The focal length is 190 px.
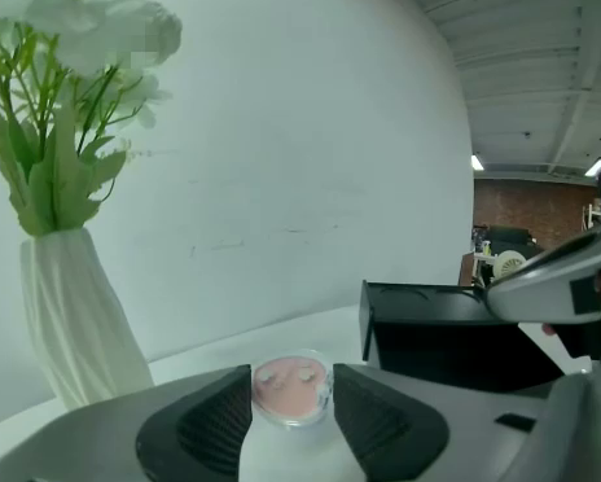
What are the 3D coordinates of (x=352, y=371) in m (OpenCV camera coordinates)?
(0.029, 0.070, 0.091)

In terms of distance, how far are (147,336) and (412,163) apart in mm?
863

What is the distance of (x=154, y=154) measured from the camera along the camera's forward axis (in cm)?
23.9

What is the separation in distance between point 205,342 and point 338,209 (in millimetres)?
385

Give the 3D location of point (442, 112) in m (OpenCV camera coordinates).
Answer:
(0.745, -0.703, 0.843)

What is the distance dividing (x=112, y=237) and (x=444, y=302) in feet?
1.727

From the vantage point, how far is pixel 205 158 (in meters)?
0.282

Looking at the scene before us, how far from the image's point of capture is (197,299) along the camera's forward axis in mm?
283

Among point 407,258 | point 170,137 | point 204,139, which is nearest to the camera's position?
point 170,137

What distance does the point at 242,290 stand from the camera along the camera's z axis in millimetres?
327

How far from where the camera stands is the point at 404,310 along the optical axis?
26.7 cm

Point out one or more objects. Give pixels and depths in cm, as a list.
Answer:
- jar (293,391): 9.9 cm
- box (461,331): 22.0 cm

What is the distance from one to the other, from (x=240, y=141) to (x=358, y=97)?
1.194ft

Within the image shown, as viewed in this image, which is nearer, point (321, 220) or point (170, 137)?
point (170, 137)

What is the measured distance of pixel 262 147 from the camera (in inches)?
13.11

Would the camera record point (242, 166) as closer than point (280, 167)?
Yes

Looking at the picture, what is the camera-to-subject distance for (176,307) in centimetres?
26.4

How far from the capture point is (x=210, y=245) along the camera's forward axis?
294mm
